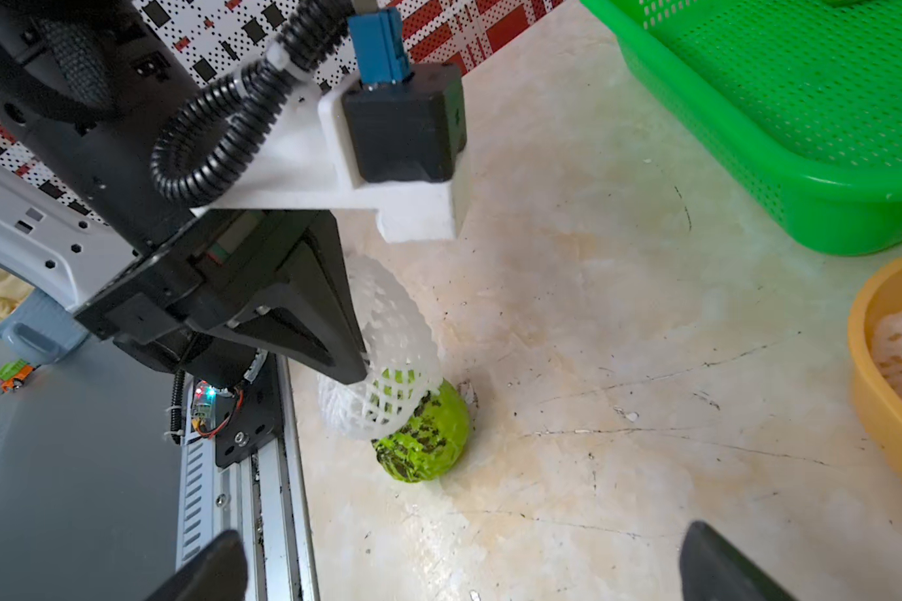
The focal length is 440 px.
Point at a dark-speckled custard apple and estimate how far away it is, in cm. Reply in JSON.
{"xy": [424, 434], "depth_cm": 27.9}
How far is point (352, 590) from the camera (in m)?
0.30
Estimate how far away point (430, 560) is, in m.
0.29
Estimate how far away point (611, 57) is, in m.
0.49
